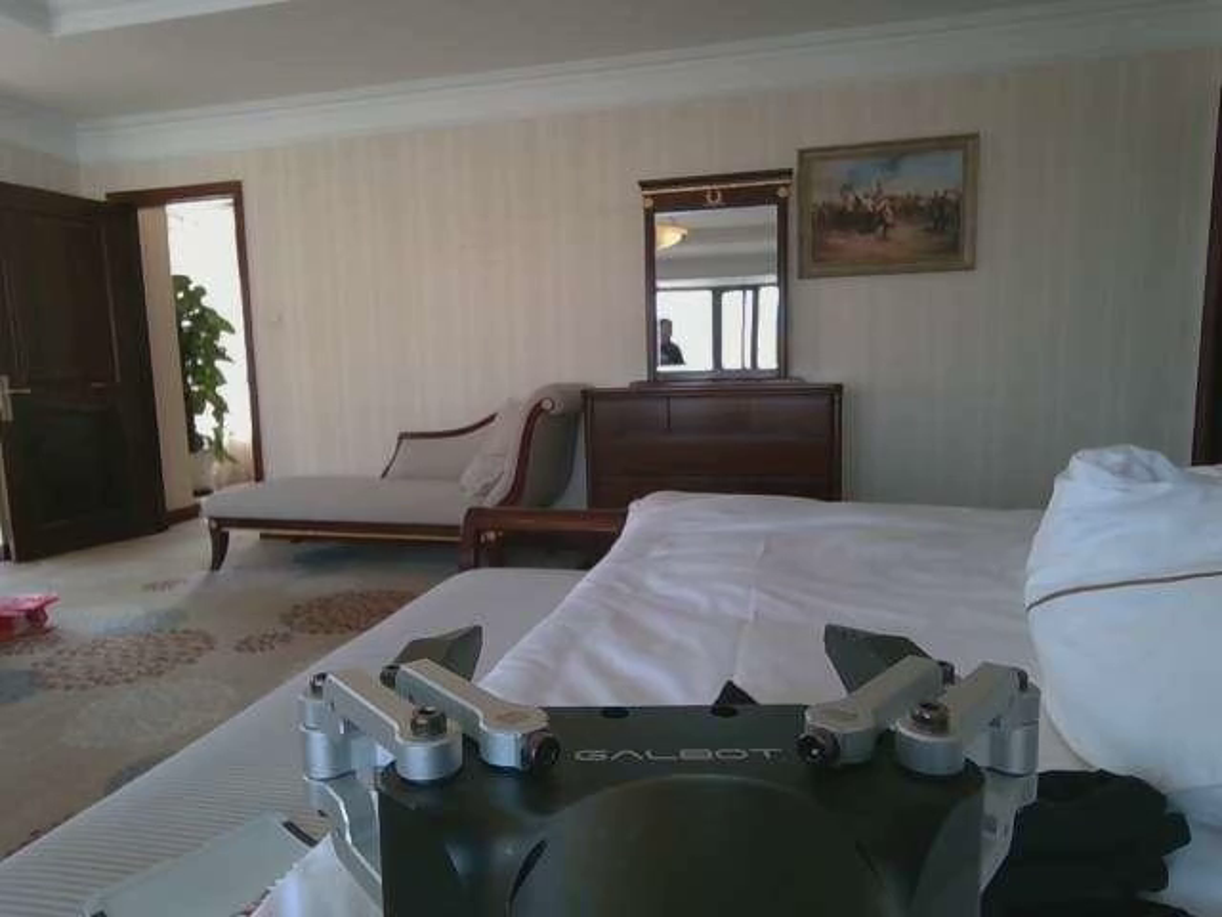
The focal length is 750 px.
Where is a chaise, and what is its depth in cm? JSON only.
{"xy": [510, 459], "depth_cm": 334.1}
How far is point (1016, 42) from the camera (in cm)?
329.1
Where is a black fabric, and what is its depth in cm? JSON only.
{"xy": [1096, 831], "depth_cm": 48.2}
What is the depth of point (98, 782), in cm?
179.2
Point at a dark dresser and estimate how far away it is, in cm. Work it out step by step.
Location: (715, 438)
Edges: (588, 447), (841, 438)
Size in the image = sqrt((841 - 588)**2 + (447 - 438)**2) = 253 px
True size ~ 112.6 cm
Distance from the camera = focal length * true size / size in the image = 750 * 112.6 / 253 = 333.8 cm
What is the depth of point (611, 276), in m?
3.824
